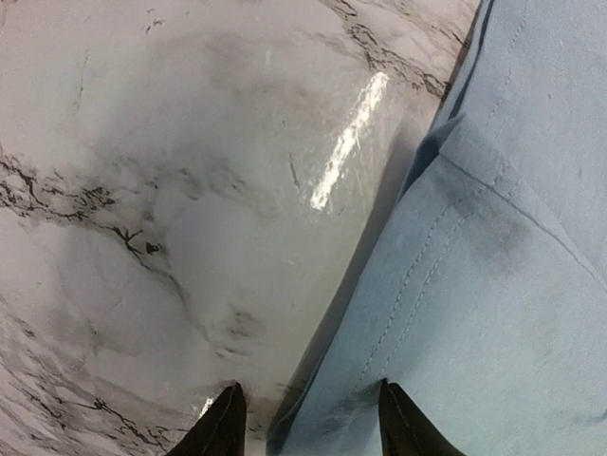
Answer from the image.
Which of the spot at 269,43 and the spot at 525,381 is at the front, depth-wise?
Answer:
The spot at 269,43
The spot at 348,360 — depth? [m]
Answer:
0.096 metres
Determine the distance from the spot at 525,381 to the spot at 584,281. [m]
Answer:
0.054 metres
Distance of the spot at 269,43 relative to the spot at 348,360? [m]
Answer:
0.096 metres
